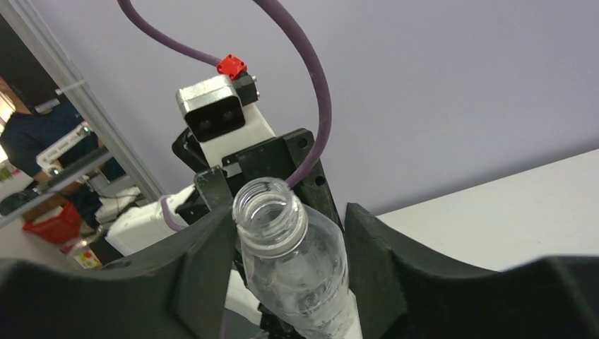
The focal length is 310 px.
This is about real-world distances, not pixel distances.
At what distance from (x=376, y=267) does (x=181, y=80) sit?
58.9 centimetres

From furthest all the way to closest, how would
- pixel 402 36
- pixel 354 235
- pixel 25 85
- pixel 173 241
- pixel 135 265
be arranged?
pixel 25 85 > pixel 402 36 > pixel 354 235 > pixel 173 241 > pixel 135 265

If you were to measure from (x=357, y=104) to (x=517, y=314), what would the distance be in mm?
610

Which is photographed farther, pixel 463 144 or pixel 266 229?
pixel 463 144

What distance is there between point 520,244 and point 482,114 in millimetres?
269

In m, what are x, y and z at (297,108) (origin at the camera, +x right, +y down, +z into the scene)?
(-0.001, -0.123, 0.624)

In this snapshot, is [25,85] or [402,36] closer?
[402,36]

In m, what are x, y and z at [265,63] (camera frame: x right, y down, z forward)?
(-0.060, -0.198, 0.576)

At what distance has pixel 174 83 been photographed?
1.938 ft

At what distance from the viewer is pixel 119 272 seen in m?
0.064

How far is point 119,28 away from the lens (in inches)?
21.14

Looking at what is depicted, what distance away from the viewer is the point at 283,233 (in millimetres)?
134

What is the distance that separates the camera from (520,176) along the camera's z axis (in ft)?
2.291

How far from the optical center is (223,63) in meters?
0.242

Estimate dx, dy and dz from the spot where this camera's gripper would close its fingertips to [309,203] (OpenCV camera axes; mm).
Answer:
(12, 7, 78)

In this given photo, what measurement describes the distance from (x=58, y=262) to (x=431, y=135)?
2.659m

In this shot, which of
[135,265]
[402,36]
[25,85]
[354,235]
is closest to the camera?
[135,265]

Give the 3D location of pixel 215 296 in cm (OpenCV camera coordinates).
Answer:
(-2.9, 4.5, 10.7)

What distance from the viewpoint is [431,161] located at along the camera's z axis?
699mm

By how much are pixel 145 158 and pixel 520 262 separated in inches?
30.41

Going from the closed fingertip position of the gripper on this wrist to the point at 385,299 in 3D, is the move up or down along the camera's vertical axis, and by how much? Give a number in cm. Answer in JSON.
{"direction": "down", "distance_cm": 1.7}

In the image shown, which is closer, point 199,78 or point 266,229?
point 266,229

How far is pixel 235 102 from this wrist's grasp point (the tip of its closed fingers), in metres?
0.106

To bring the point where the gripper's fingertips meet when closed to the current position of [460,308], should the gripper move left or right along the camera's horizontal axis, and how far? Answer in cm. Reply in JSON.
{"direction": "right", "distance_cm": 3.0}

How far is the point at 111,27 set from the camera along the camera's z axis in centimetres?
53.6

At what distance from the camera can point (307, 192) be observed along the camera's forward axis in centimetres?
22.8

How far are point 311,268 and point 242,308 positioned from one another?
0.405 metres
